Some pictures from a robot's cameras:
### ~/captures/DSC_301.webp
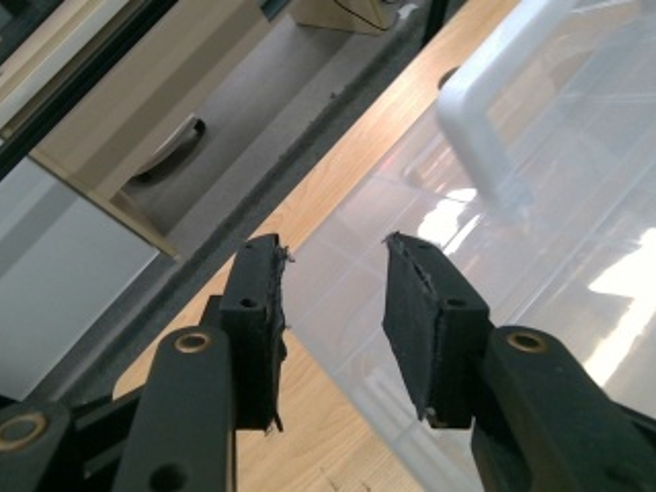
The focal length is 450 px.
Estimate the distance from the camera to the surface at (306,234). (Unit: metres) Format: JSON {"value_m": 0.50}
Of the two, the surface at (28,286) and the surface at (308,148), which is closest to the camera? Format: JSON {"value": "surface at (28,286)"}
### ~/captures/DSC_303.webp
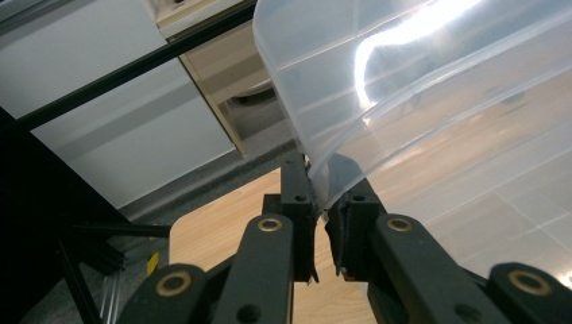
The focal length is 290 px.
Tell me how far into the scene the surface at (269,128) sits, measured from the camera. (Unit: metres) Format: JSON {"value_m": 1.67}
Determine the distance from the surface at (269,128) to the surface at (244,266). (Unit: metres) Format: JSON {"value_m": 1.63}
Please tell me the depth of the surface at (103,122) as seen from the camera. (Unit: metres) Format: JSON {"value_m": 1.25}
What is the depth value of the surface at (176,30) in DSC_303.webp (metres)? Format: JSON {"value_m": 1.15}
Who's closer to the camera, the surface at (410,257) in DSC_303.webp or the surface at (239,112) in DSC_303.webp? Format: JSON {"value": "surface at (410,257) in DSC_303.webp"}
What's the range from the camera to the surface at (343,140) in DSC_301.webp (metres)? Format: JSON {"value_m": 0.57}
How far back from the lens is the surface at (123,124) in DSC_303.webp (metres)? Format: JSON {"value_m": 1.28}
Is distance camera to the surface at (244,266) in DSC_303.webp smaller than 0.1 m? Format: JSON {"value": true}
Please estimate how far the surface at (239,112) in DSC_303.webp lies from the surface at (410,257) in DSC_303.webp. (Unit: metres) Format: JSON {"value_m": 1.92}
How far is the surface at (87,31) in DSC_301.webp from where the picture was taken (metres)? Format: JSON {"value_m": 1.11}
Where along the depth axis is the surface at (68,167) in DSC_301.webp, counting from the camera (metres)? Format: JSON {"value_m": 1.24}
